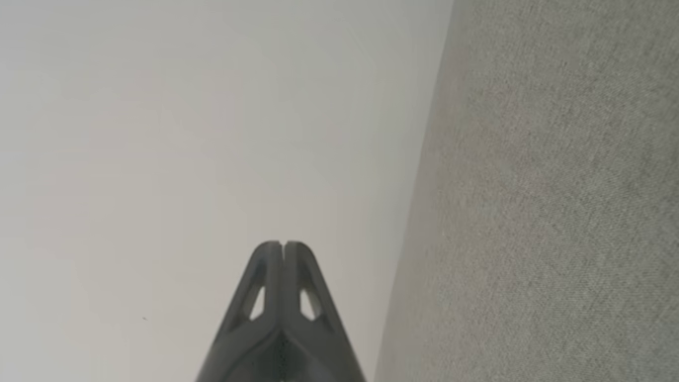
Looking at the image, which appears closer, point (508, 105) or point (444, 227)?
point (508, 105)

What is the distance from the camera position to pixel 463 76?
323 millimetres

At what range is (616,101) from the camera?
0.607 ft

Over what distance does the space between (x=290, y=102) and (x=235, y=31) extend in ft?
0.324

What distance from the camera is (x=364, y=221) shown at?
652mm

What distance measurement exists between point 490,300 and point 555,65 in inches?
4.96

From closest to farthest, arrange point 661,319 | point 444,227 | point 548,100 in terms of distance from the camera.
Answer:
point 661,319, point 548,100, point 444,227

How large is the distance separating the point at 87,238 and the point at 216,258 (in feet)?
0.536

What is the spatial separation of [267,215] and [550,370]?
0.436 metres

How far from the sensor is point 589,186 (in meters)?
0.198

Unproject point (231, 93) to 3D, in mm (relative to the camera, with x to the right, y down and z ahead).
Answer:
(-120, -109, 535)

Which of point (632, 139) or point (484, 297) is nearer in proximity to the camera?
point (632, 139)

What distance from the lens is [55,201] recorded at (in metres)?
0.547

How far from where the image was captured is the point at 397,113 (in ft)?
1.968

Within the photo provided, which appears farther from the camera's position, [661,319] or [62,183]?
[62,183]

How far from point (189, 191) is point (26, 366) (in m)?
0.373

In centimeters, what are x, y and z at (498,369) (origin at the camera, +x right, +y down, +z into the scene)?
(8.1, 9.2, 26.9)

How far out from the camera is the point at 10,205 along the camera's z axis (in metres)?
0.539

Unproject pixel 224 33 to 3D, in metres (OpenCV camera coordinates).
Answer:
(-0.124, -0.171, 0.513)

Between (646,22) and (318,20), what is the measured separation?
1.307 feet

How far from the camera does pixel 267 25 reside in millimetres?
519

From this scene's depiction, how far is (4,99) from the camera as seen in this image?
1.579 ft

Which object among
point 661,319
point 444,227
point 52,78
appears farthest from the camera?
point 52,78
